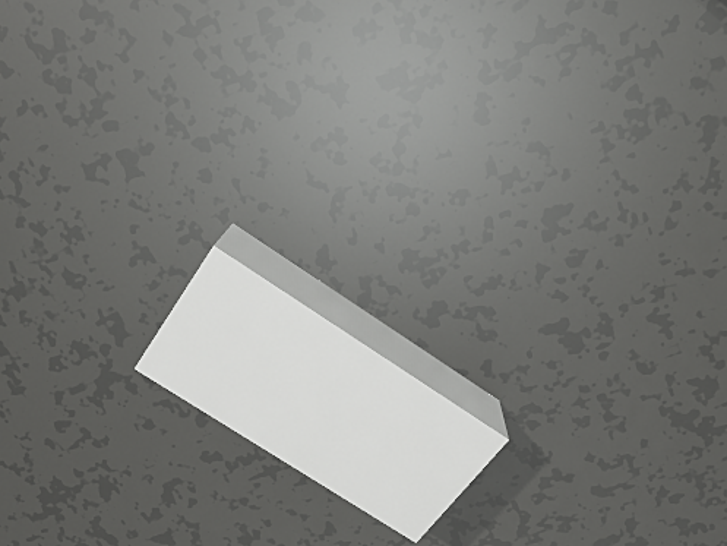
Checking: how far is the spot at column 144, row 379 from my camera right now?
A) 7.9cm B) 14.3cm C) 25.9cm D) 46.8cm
B)
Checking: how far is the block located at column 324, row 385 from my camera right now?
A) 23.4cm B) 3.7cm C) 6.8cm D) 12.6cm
D)
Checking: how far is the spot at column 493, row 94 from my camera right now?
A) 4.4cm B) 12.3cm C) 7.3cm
B)
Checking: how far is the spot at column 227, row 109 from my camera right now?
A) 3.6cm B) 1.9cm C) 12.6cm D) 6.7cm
C)
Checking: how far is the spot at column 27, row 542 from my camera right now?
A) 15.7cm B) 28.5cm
A)
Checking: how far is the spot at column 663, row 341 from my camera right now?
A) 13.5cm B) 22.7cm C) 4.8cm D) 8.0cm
A)
